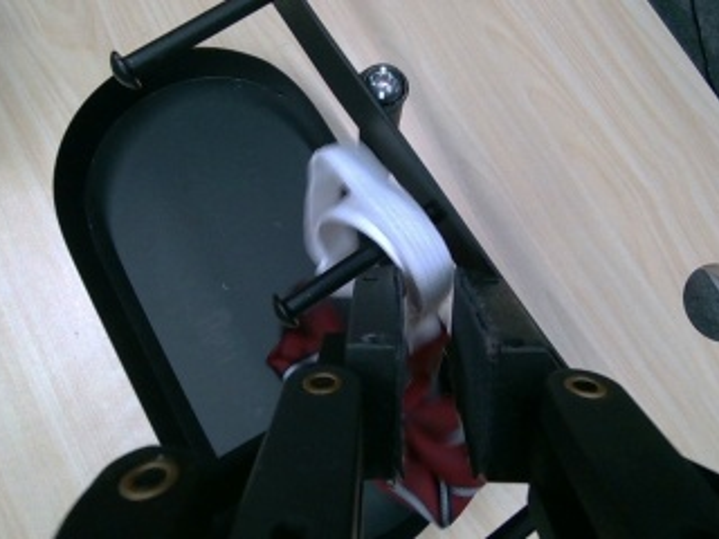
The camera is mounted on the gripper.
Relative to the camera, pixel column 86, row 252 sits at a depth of 28.5 centimeters.
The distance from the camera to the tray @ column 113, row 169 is 29.9 centimeters.
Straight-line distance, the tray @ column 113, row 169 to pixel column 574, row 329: 29.5 centimeters.
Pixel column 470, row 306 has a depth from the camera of 8.8 centimeters.
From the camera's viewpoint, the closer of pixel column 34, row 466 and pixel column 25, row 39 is pixel column 34, row 466.
